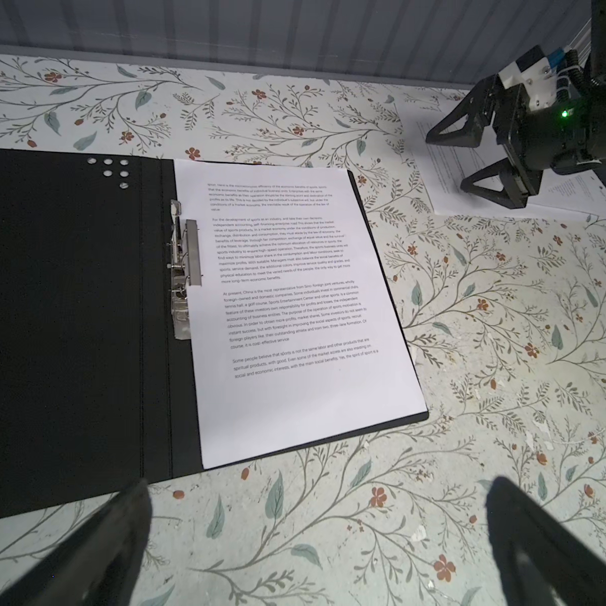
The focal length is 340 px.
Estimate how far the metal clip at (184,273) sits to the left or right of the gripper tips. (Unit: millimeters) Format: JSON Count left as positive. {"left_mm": 123}
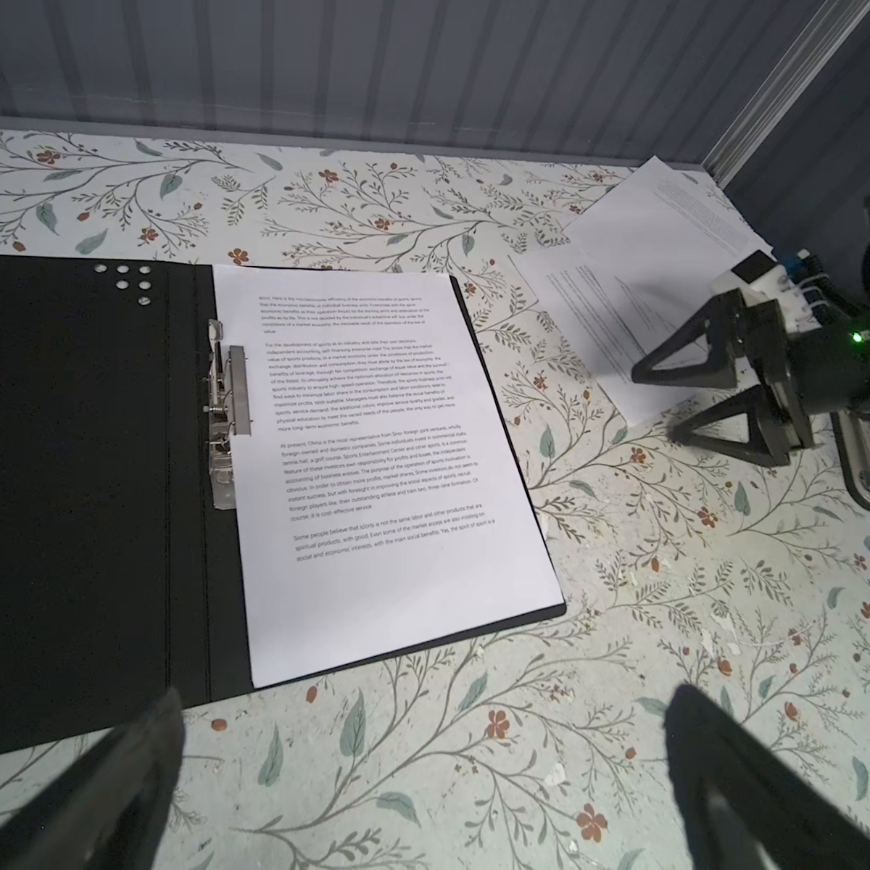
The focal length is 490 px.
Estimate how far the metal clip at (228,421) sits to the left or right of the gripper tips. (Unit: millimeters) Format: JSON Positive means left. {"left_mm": 130}
